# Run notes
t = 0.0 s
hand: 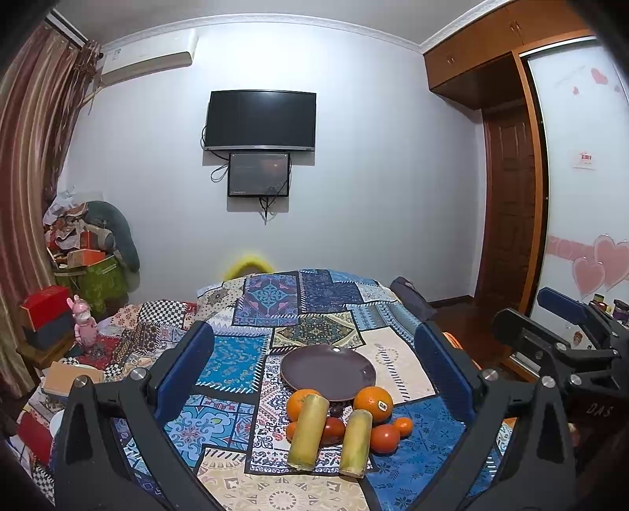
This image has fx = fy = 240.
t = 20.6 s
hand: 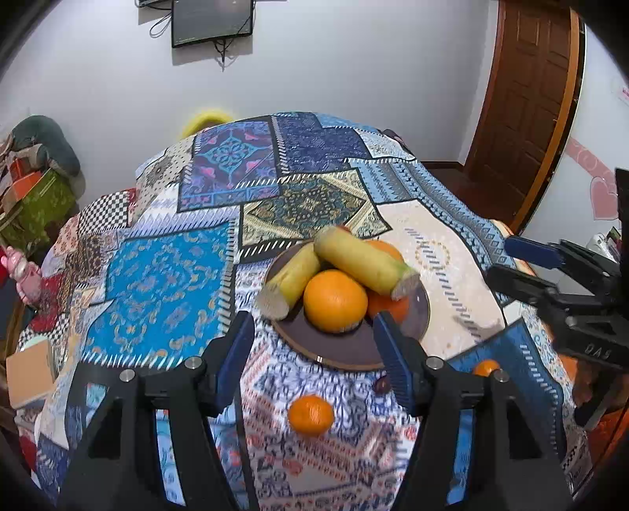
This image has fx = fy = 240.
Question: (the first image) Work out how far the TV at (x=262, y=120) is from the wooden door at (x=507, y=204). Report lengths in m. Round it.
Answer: 2.1

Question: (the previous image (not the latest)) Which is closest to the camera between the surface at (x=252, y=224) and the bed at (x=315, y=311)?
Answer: bed at (x=315, y=311)

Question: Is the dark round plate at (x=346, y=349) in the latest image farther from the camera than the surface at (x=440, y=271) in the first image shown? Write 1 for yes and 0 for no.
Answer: 0

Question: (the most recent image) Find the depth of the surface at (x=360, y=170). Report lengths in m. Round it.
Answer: 0.5

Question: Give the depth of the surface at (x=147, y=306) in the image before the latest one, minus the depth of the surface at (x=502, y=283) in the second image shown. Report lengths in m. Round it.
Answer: 0.8

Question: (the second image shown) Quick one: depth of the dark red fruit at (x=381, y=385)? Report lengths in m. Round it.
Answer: 0.2

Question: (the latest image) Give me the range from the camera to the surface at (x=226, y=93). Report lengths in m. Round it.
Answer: 1.0

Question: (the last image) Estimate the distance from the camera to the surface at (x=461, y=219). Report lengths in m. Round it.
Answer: 0.4

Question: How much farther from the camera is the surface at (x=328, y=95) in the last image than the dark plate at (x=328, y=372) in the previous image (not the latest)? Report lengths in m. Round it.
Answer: 0.7

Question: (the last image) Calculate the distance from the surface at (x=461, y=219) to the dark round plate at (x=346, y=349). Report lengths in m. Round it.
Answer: 0.3

